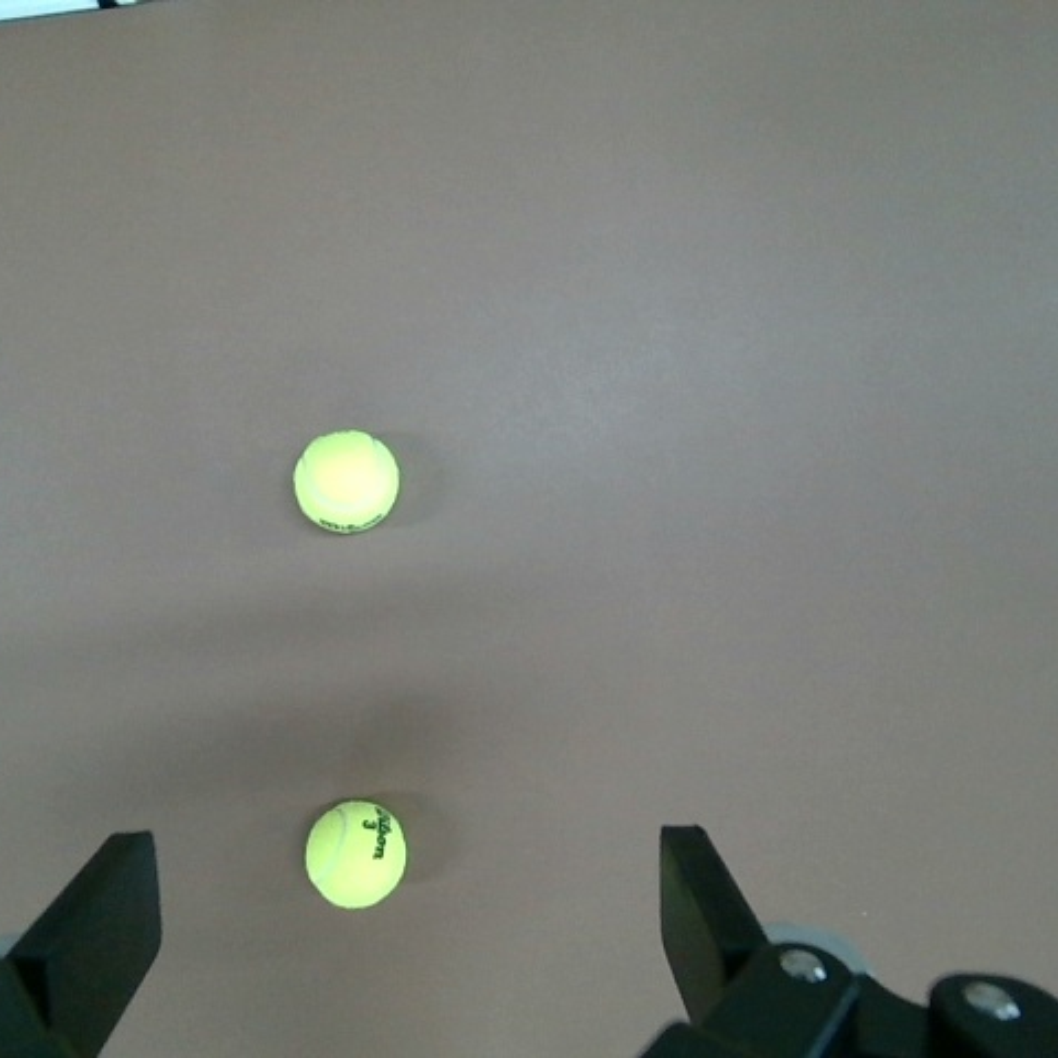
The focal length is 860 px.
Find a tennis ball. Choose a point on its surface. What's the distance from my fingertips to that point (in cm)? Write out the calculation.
Where the fingertips would meet: pixel (409, 843), depth ≈ 16.4 cm
Tennis ball: pixel (355, 854), depth ≈ 55.0 cm
Ahead = object depth - fingertip depth = 55.0 - 16.4 = 38.6 cm
Right of the fingertips ≈ -6.0 cm
Down from the fingertips ≈ 14.8 cm
Distance = √(ahead² + right² + down²) = √(38.6² + (-6.0)² + 14.8²) = 41.8 cm
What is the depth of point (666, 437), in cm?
59.5
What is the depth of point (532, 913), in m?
0.61
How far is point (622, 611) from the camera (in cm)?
60.2
